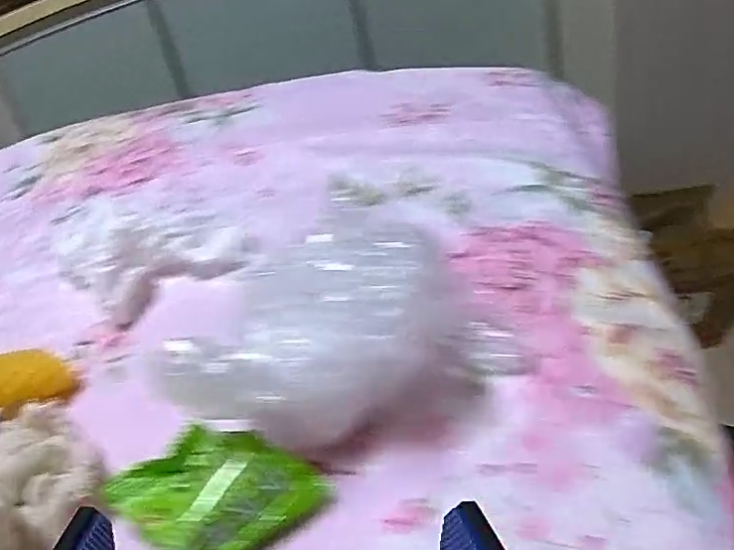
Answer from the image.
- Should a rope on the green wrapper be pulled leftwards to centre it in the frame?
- no
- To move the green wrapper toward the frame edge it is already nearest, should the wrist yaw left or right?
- right
